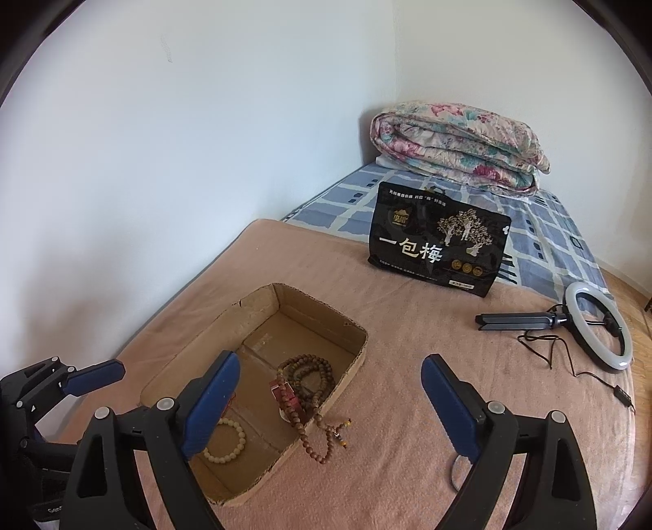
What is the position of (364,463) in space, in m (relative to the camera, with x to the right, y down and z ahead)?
(0.040, 0.199, 0.222)

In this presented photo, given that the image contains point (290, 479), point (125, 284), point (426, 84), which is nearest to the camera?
point (290, 479)

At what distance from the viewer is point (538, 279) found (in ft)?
1.417

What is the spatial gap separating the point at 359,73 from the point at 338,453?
1140mm

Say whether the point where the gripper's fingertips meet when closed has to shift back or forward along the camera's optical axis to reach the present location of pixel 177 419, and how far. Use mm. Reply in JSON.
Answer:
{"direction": "back", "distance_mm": 65}

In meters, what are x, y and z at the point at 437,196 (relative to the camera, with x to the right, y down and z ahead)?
(0.174, -0.140, 0.359)

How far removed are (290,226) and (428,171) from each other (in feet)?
2.161

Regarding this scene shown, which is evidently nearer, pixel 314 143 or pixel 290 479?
pixel 290 479

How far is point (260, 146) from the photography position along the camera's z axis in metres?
0.512

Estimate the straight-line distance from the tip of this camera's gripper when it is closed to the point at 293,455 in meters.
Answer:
0.193

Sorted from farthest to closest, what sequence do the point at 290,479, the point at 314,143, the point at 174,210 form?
1. the point at 314,143
2. the point at 174,210
3. the point at 290,479

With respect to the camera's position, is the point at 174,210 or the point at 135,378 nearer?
the point at 135,378

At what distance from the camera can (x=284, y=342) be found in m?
0.343

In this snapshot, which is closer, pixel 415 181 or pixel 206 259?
pixel 206 259

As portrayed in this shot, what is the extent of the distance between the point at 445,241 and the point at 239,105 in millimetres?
495

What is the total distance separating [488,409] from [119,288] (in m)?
0.496

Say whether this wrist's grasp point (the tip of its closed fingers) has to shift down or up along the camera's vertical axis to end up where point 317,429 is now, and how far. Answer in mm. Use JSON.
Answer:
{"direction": "down", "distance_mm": 134}

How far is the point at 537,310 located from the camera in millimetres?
350

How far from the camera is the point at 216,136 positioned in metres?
0.400

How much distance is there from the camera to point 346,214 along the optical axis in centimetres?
65.5

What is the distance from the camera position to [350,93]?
731 mm

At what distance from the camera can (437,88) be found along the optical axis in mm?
946

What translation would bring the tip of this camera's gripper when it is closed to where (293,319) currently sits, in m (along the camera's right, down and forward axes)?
(-0.054, 0.018, 0.243)

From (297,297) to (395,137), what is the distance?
2.783ft

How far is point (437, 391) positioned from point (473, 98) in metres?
1.479

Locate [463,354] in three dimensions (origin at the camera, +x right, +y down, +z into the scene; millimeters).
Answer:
(195, 103, 314)

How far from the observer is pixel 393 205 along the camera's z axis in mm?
397
